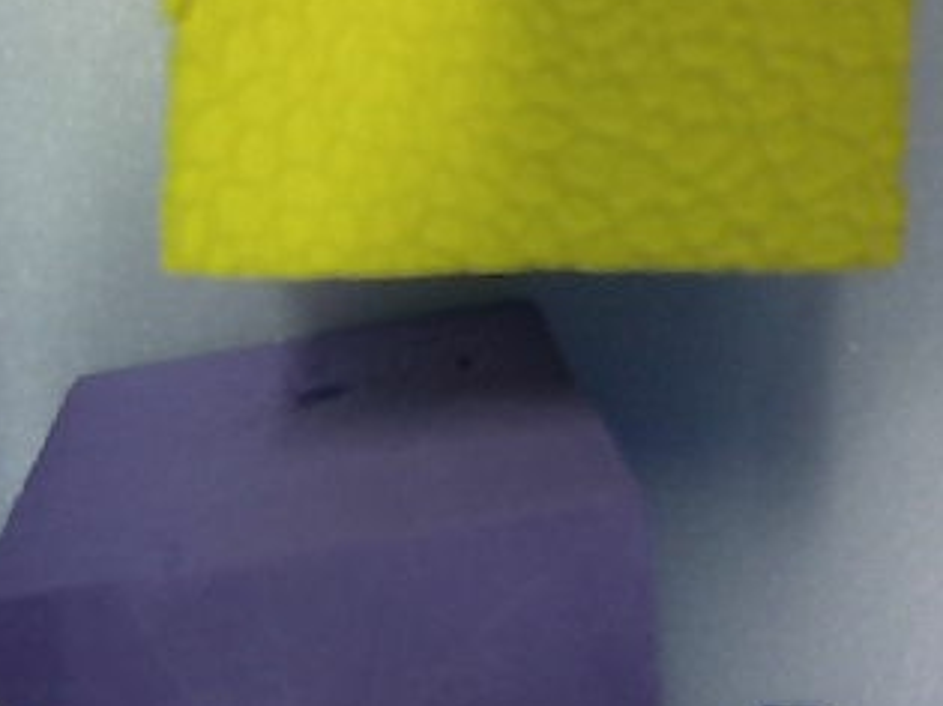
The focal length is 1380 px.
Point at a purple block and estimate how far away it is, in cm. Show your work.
Location: (318, 596)
Endpoints: (0, 704), (650, 639)
Span in the image = √((650 - 0)² + (704 - 639)²) = 653 px
Real span ≈ 6.0 cm
Distance = focal length · real span / span in the image = 1380 · 6.0 / 653 = 12.7 cm
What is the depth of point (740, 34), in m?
0.109
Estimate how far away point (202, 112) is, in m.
0.114
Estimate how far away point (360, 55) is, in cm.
11.2
